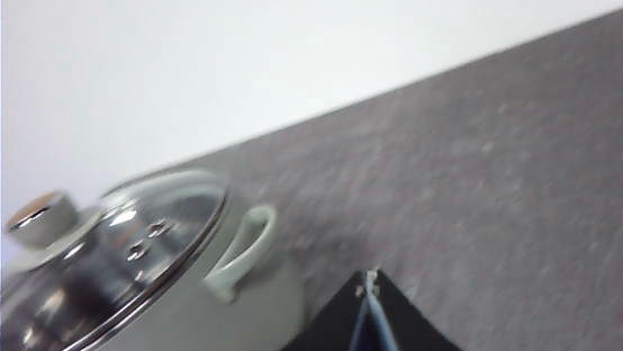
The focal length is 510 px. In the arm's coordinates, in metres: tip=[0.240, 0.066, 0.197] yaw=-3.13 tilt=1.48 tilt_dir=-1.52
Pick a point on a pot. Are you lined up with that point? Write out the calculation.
Pot: at (169, 280)
Going straight down, the gripper lands: below the image
Gap right in the image ≈ -0.148 m
Gap up in the image ≈ 0.138 m
Image right, in the arm's axes = (cos(yaw), sin(yaw)) = (cos(-3.13), sin(-3.13)) = (-1.000, -0.012)
Image up, in the arm's axes = (-sin(yaw), cos(yaw)) = (0.012, -1.000)
Move = gap right × image right + gap up × image up = -0.148 × (-1.000, -0.012) + 0.138 × (0.012, -1.000) = (0.150, -0.136) m
New position = tip + move = (0.240, 0.066) + (0.150, -0.136) = (0.390, -0.070) m
Distance to move = √(0.150² + (-0.136)²) = 0.202 m
Lined up (within 0.02 m)? 0.202 ≥ 0.02, so no
